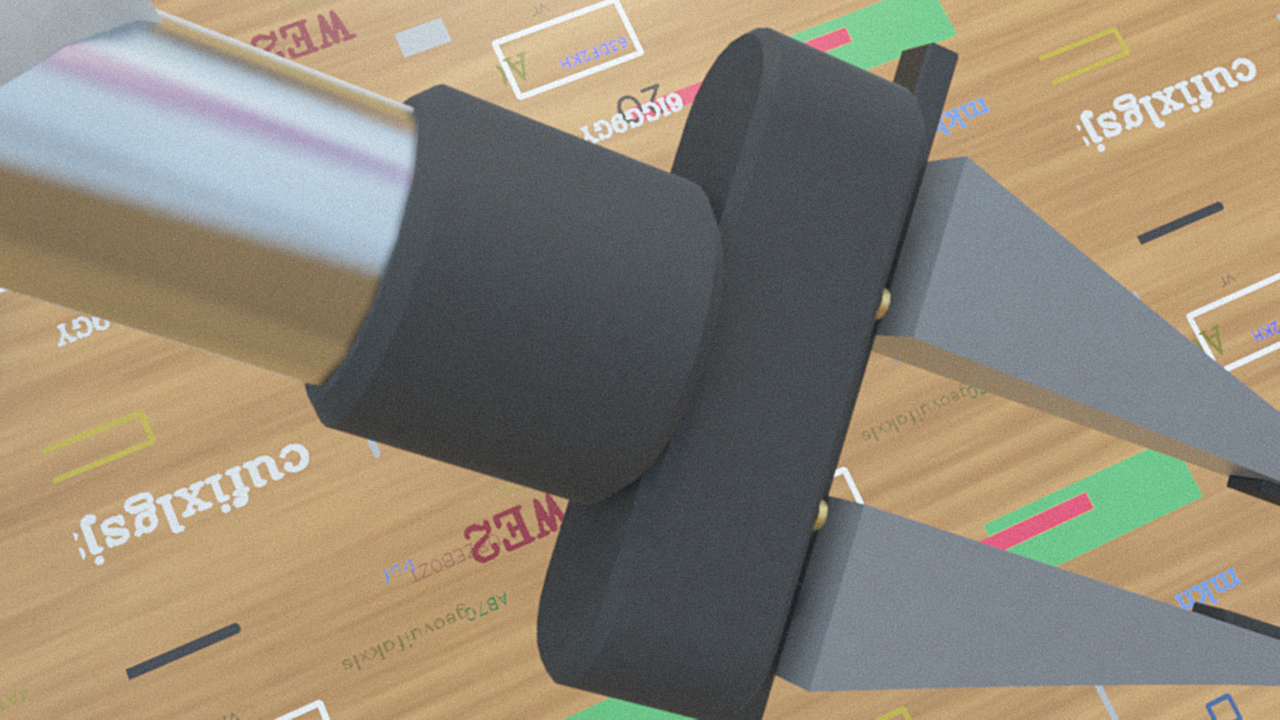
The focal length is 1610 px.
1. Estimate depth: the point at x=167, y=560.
Around 537 mm.
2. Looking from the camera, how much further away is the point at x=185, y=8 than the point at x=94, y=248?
Around 388 mm.
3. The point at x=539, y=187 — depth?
Around 217 mm.
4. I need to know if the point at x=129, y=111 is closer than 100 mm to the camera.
No.
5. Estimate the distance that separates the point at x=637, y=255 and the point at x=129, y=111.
Around 68 mm.
